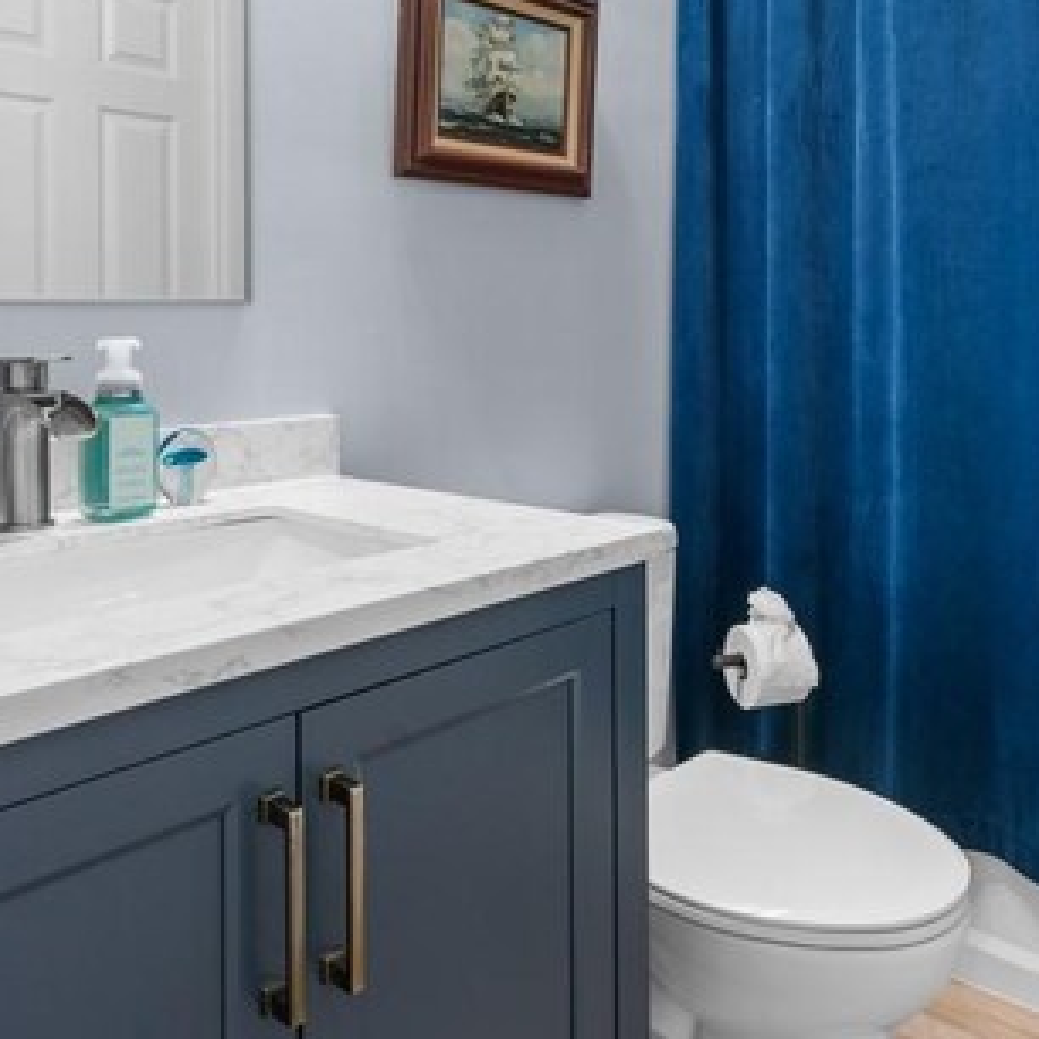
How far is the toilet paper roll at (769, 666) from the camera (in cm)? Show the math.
Edges: (718, 665), (818, 665)
Actual span ≈ 14.3 cm
Span in pixels = 818 - 718 = 100 px
Focal length ≈ 1130 px
Distance from the camera = focal length × actual span / span in pixels = 1130 × 14.3 / 100 = 161.6 cm
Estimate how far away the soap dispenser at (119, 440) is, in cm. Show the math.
Edges: (119, 335), (119, 521)
Actual span ≈ 19.3 cm
Span in pixels = 521 - 335 = 186 px
Distance from the camera = focal length × actual span / span in pixels = 1130 × 19.3 / 186 = 117.3 cm
